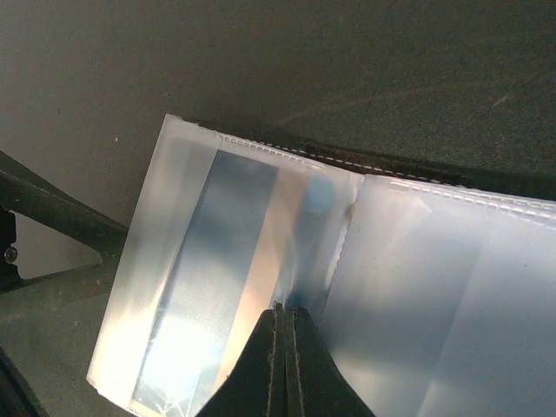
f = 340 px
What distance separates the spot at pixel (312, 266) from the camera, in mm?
93 millimetres
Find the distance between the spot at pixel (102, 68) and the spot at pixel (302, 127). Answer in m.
0.121 metres
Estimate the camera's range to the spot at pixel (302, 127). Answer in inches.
4.2 inches
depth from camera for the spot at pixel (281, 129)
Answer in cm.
11.1 centimetres
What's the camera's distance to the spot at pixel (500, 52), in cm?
8.1 centimetres
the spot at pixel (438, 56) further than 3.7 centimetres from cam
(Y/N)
Y
